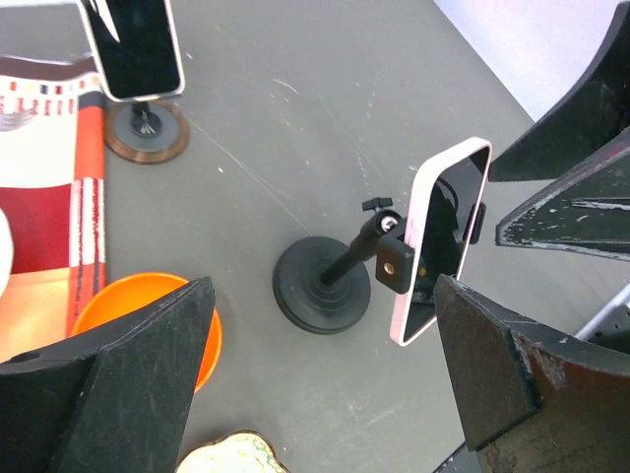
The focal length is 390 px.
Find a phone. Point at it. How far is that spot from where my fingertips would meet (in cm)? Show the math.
Where the fingertips would meet: at (322, 286), depth ≈ 14.9 cm
Phone: at (132, 38), depth ≈ 35.4 cm
Ahead = object depth - fingertip depth = 35.4 - 14.9 = 20.5 cm
Right of the fingertips ≈ -17.5 cm
Down from the fingertips ≈ -20.3 cm
Distance = sqrt(ahead^2 + right^2 + down^2) = sqrt(20.5^2 + (-17.5)^2 + (-20.3)^2) = 33.7 cm
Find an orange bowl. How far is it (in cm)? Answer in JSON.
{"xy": [134, 291], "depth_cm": 32.9}
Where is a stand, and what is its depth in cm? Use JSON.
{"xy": [148, 133], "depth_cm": 43.8}
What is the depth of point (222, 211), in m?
0.439
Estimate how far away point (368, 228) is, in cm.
29.3
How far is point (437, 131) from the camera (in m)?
0.614
